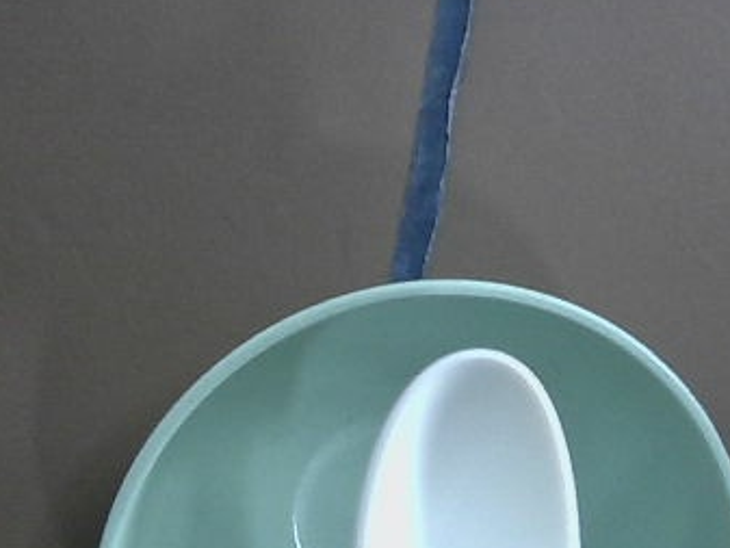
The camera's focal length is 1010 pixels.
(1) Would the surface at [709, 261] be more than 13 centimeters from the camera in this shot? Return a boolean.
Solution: True
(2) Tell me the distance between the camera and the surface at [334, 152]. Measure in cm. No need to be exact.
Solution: 24 centimeters
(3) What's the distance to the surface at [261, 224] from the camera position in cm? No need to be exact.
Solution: 25 centimeters
